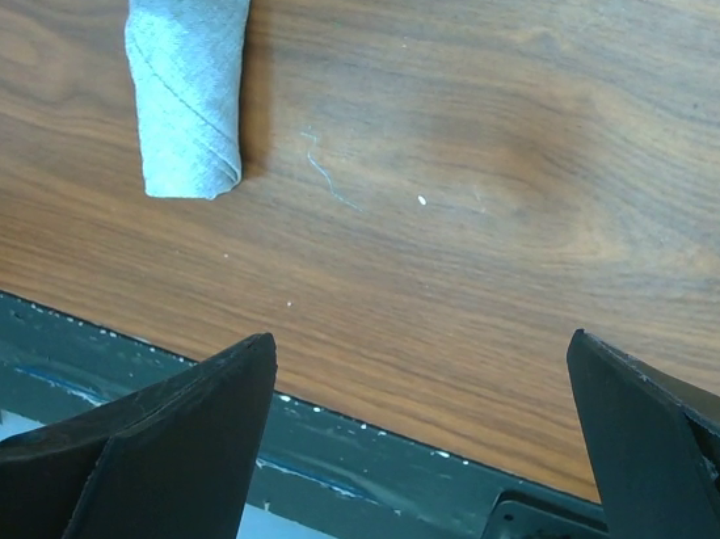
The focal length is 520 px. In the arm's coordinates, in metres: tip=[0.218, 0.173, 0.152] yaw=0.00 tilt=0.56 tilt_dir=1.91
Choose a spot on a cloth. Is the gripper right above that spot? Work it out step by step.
Cloth: at (188, 15)
Going straight down, the gripper lands at: (476, 223)
Gap right in the image ≈ -0.131 m
Gap up in the image ≈ 0.101 m
Image right, in the arm's axes = (cos(yaw), sin(yaw)) = (cos(0.00), sin(0.00)) = (1.000, 0.000)
Image up, in the arm's axes = (-sin(yaw), cos(yaw)) = (0.000, 1.000)
Move = gap right · image right + gap up · image up = -0.131 · (1.000, 0.000) + 0.101 · (0.000, 1.000) = (-0.131, 0.101) m
Goal = tip + move = (0.218, 0.173) + (-0.131, 0.101) = (0.087, 0.274) m
Distance to move = √((-0.131)² + 0.101²) = 0.165 m
Lined up (within 0.02 m)? 0.165 ≥ 0.02, so no
